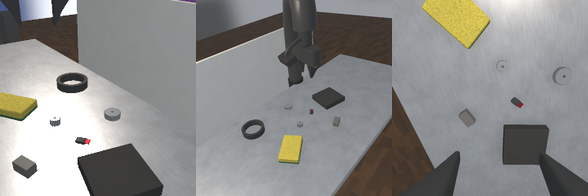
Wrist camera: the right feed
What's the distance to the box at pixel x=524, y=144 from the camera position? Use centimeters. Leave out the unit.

34.8

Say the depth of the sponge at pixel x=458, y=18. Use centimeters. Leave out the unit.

25.8

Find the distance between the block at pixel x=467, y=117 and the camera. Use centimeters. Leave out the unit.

32.8

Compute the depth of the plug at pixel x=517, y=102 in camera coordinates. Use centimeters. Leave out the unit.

33.0

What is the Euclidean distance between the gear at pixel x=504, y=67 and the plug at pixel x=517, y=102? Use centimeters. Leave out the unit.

9.4

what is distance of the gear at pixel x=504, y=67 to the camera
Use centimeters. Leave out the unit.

29.5

